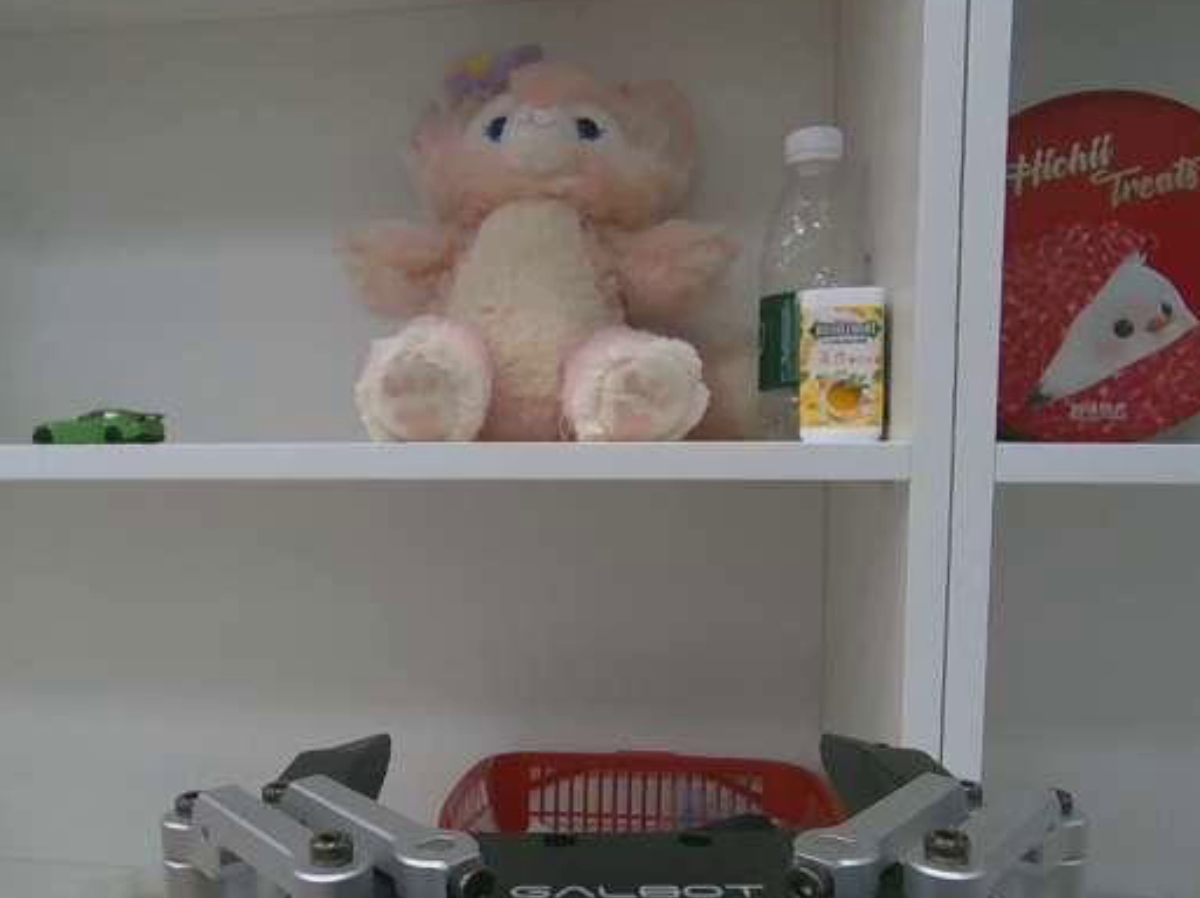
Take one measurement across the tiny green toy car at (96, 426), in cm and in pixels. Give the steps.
True size ~ 7.8 cm
Opposite edges: (38, 426), (162, 426)
Apparent size = 162 - 38 = 124 px
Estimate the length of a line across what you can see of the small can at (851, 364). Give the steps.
True size ~ 4.2 cm
Opposite edges: (801, 364), (885, 364)
Apparent size = 885 - 801 = 84 px
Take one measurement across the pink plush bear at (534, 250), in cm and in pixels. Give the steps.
True size ~ 24.2 cm
Opposite edges: (347, 250), (733, 250)
Apparent size = 733 - 347 = 386 px
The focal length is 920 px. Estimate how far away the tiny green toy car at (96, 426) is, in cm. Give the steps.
Depth = focal length * true size / apparent size = 920 * 7.8 / 124 = 57.9 cm
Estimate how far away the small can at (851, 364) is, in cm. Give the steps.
Depth = focal length * true size / apparent size = 920 * 4.2 / 84 = 46.0 cm
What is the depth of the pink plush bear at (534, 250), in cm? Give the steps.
Depth = focal length * true size / apparent size = 920 * 24.2 / 386 = 57.7 cm
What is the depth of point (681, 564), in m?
0.688
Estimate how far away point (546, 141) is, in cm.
56.0
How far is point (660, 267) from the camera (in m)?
0.565
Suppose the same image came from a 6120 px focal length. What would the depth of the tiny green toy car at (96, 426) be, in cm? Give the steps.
Depth = focal length * true size / apparent size = 6120 * 7.8 / 124 = 385.0 cm
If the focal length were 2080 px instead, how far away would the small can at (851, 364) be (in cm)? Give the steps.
Depth = focal length * true size / apparent size = 2080 * 4.2 / 84 = 104.0 cm
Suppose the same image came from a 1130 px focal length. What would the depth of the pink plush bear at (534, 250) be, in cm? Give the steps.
Depth = focal length * true size / apparent size = 1130 * 24.2 / 386 = 70.8 cm
